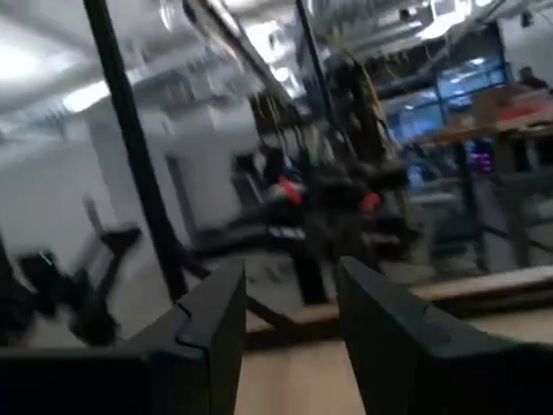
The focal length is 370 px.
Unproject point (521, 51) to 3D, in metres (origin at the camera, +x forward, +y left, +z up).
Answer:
(4.159, -2.605, 1.669)

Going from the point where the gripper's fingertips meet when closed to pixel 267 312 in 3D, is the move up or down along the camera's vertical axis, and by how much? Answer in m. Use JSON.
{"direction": "down", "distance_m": 0.197}

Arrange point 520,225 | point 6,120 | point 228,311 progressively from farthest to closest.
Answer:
point 6,120
point 520,225
point 228,311

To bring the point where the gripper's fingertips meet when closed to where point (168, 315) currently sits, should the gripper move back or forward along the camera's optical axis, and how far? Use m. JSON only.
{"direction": "back", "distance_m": 0.042}

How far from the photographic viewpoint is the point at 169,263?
29.96 inches

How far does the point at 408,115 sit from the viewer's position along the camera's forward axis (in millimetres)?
4869

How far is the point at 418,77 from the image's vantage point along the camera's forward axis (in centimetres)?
477.5

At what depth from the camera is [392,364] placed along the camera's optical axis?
0.071 meters

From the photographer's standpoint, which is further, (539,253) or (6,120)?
(6,120)

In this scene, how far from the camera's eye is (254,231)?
1.154 meters

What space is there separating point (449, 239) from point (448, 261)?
13.8 cm

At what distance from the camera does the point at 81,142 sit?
15.748 feet

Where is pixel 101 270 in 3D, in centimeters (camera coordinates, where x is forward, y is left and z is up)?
(80.2, 38.9, -14.0)

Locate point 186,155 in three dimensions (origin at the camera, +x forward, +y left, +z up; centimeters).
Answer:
(469.0, 115.8, 66.7)

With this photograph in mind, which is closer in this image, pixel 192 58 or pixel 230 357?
pixel 230 357

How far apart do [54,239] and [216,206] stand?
206.7 centimetres

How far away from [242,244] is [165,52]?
13.476 ft

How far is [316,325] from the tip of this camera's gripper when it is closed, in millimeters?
709

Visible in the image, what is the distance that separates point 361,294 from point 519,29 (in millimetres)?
5172

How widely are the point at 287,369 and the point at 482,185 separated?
9.563 ft

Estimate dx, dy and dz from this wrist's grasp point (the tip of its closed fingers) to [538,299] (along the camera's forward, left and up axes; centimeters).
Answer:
(56.8, -45.1, -14.0)

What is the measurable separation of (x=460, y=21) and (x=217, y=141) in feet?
10.598

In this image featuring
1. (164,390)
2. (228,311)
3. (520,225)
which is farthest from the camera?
(520,225)

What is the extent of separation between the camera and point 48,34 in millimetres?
3572

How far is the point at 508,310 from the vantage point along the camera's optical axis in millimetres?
684

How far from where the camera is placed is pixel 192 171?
470.0cm
